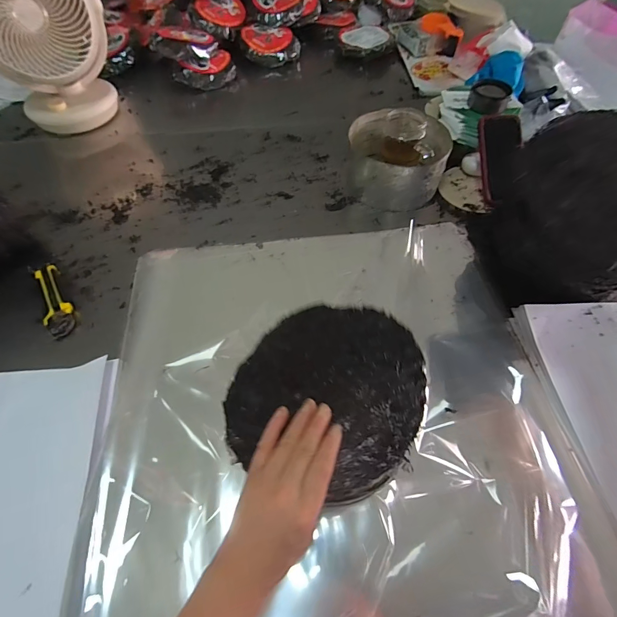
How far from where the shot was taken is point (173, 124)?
0.875 metres

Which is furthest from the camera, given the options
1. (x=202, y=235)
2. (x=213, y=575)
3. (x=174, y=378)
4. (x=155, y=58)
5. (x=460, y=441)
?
(x=155, y=58)

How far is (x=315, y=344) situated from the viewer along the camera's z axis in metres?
0.372

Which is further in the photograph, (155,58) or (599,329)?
(155,58)

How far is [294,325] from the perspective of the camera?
403mm

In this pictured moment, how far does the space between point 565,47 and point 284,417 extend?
4.919ft

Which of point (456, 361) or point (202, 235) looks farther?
point (202, 235)

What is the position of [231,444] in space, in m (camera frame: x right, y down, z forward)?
(-0.073, 0.130, 0.341)

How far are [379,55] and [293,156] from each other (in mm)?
580

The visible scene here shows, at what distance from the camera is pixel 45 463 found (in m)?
0.463

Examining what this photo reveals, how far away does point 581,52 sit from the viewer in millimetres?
1103

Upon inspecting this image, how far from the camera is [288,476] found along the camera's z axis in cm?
27.3

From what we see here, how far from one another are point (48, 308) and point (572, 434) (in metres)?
0.736

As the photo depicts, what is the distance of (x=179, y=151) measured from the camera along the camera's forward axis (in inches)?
31.14

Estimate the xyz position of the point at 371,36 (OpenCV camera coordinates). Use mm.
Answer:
(187, -804, 1060)

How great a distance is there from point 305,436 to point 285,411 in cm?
3.2

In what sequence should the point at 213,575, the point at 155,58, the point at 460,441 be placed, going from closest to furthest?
the point at 213,575 < the point at 460,441 < the point at 155,58

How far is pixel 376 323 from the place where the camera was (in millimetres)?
372

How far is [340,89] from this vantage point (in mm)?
977

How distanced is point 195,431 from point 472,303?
43.8cm

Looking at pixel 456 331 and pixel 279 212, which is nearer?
pixel 456 331

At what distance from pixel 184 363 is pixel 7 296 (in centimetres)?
33.6

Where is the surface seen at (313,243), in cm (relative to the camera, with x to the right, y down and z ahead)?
(0.9, -10.9, 60.3)
